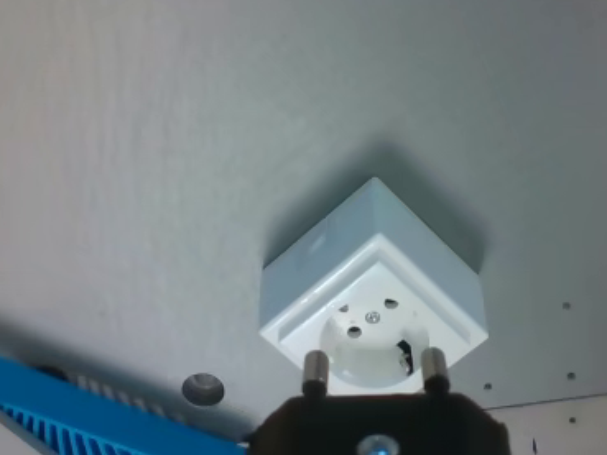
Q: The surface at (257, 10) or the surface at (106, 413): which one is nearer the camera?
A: surface at (257, 10)
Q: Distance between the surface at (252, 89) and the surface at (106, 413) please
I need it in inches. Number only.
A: 6
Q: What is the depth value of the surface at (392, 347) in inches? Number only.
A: 15
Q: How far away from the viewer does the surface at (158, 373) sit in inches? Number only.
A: 17
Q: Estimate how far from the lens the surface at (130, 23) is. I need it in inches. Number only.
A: 14
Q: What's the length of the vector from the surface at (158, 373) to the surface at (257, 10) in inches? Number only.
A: 6
